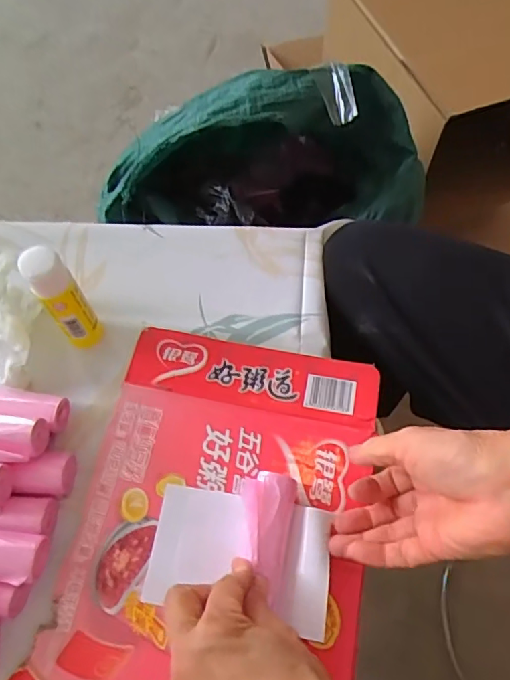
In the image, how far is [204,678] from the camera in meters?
0.26

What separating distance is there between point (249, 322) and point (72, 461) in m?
0.18

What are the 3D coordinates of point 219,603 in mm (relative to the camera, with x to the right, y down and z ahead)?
(-19, 138, 282)

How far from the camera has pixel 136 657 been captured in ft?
1.13

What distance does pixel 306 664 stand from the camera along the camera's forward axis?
263 millimetres

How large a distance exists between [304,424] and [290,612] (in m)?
0.13

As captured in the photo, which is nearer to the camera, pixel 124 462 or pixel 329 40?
pixel 124 462

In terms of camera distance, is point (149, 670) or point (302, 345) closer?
point (149, 670)

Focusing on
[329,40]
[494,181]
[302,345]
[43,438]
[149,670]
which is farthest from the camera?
[329,40]

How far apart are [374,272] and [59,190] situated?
871mm

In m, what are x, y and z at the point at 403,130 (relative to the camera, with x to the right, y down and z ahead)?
(0.167, -0.234, 0.601)

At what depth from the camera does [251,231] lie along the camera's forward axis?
0.50 metres

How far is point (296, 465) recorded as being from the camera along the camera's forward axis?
400mm

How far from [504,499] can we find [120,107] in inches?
46.09

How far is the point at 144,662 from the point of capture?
0.34m

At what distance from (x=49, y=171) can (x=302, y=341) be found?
0.87 m

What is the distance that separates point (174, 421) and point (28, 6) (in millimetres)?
1841

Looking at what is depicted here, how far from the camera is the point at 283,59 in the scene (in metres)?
1.16

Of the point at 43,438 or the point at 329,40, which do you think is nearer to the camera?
the point at 43,438

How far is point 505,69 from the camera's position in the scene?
2.390 ft

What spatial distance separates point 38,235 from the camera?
50.0 cm

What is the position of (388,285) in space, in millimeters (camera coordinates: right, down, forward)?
(108, -44, 434)

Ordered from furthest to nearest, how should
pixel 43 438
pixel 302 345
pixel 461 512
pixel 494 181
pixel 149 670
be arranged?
pixel 494 181
pixel 302 345
pixel 43 438
pixel 149 670
pixel 461 512
